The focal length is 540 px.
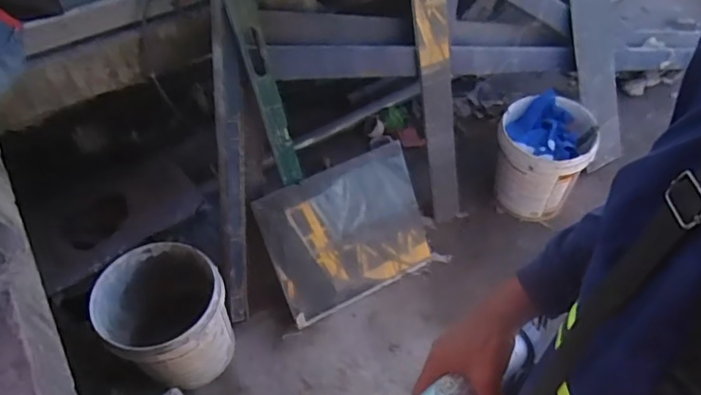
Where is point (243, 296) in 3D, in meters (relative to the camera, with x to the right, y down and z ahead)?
(-0.301, 0.282, 1.552)

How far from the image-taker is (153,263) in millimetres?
1449

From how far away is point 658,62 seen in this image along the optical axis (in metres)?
2.080

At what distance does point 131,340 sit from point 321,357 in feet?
1.771

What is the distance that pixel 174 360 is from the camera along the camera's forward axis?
1313 mm

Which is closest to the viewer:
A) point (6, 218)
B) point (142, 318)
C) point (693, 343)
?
point (693, 343)

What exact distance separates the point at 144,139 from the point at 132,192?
0.405 metres

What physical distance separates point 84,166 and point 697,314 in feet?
6.769

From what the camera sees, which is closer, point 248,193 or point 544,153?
point 248,193

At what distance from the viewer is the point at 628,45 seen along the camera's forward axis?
199.8cm

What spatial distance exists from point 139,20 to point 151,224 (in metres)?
0.664

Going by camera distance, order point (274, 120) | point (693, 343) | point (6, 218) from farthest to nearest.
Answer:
1. point (274, 120)
2. point (6, 218)
3. point (693, 343)

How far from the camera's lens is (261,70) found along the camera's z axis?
1.326 m

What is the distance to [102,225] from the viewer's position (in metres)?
1.708

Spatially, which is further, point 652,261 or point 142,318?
point 142,318

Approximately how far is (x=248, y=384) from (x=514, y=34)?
1.326 meters

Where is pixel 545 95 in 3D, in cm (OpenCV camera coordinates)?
(62.6, -32.5, 171.4)

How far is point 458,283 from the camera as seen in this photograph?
163.5 centimetres

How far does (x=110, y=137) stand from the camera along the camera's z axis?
1960 mm

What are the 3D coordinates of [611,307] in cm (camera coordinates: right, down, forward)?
(14.7, 6.2, 29.2)

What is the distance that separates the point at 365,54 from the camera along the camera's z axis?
1.485 m

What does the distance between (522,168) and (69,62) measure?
121.8 centimetres
